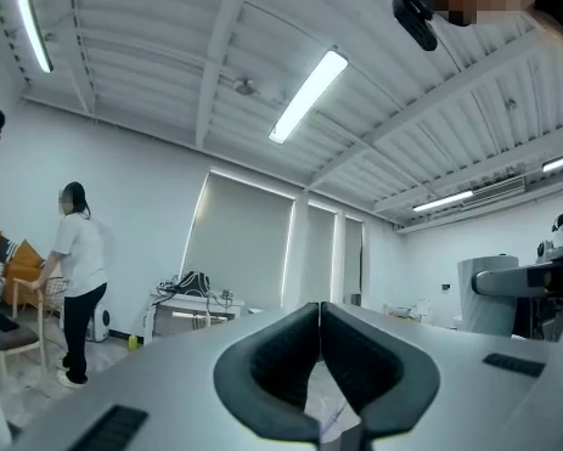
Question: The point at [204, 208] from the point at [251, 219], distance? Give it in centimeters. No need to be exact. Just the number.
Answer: 87

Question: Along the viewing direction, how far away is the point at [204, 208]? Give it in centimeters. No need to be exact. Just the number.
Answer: 327

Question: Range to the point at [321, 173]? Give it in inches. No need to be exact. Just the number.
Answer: 132

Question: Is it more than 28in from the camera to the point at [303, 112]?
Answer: yes

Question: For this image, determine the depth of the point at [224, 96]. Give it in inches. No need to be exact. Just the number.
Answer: 86

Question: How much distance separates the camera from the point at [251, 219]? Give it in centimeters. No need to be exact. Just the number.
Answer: 359

